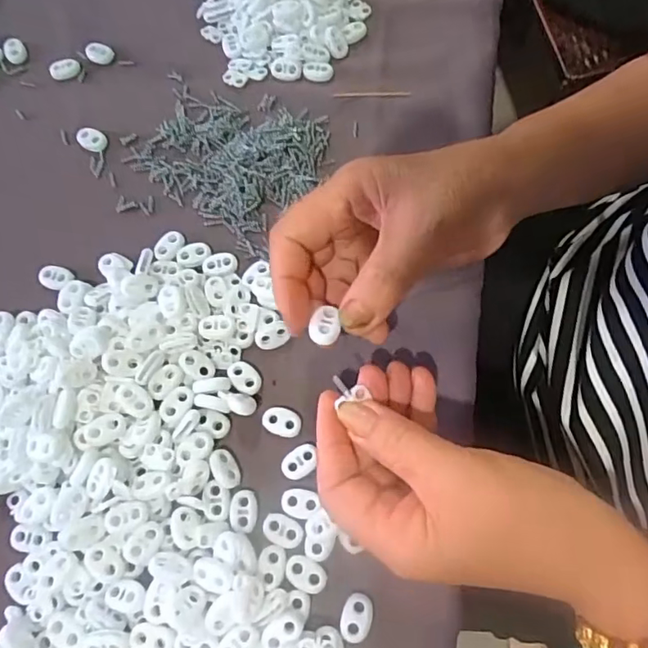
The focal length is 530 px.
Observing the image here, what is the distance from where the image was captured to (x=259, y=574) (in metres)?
0.276

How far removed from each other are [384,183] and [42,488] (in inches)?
9.50

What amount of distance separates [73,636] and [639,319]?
0.340 meters

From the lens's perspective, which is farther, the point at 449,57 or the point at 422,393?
the point at 449,57

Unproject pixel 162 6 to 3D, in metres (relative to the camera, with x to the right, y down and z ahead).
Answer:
(-0.128, -0.252, 0.419)

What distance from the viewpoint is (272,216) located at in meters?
0.351

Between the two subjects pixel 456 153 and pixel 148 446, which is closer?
pixel 456 153

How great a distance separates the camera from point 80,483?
284mm

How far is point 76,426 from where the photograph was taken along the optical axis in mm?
298

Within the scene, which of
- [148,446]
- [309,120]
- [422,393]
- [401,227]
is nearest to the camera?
[401,227]

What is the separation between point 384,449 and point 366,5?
1.133ft

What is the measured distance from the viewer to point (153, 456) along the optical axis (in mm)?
290

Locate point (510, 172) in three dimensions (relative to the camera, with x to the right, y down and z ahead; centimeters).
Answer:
(8.8, -7.1, 24.8)

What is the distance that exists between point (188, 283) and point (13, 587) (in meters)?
0.189

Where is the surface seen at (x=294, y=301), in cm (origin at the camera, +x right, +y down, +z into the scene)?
(-1.4, -1.1, 25.5)

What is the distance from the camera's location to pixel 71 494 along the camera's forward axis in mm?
283

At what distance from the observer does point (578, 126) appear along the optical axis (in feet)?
0.904

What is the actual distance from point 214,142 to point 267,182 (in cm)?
5.2

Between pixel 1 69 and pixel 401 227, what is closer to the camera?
pixel 401 227

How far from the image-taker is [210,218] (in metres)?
0.353

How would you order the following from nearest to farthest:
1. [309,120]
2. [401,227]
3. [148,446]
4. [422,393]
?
[401,227], [422,393], [148,446], [309,120]

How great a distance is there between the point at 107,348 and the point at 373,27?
12.09 inches

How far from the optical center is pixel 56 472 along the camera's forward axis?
289 mm
